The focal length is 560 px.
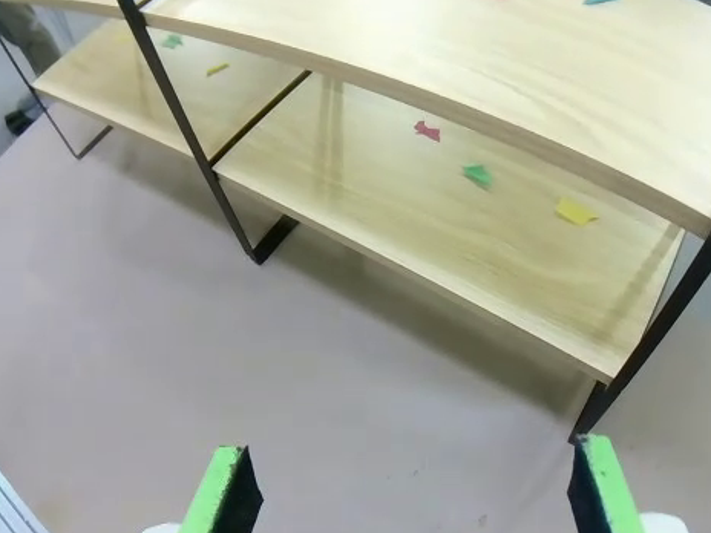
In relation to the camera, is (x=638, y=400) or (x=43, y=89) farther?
(x=43, y=89)

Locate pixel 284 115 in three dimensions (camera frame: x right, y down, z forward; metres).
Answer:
(-0.071, -0.150, 0.534)

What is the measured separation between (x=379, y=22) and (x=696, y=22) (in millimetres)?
200

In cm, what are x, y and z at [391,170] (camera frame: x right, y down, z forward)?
(3.0, -8.3, 47.4)

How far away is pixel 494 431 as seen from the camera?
49.5 cm

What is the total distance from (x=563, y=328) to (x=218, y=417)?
353 mm

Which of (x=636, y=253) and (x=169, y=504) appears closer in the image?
(x=636, y=253)

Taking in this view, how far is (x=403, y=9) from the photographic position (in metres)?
0.305

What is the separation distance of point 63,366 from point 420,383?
1.402ft

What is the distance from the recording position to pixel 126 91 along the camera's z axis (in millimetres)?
607

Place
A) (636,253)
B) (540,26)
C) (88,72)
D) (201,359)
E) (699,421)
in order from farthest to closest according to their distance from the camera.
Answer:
(88,72) → (201,359) → (699,421) → (636,253) → (540,26)

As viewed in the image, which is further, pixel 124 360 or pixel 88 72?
pixel 88 72

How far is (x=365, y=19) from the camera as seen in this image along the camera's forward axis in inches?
11.99

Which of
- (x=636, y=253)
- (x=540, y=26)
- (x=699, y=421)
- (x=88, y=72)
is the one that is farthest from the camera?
(x=88, y=72)

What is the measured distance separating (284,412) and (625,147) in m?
0.415

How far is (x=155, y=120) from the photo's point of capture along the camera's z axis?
22.20 inches

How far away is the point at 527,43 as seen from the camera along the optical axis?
275 mm

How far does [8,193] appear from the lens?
2.618 feet

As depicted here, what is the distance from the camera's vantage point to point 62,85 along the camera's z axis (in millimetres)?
652

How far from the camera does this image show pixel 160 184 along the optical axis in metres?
0.738

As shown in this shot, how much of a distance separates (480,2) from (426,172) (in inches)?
7.27

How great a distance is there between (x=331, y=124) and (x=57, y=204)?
0.492 metres

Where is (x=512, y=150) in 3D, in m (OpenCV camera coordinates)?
(0.137, -0.103, 0.467)
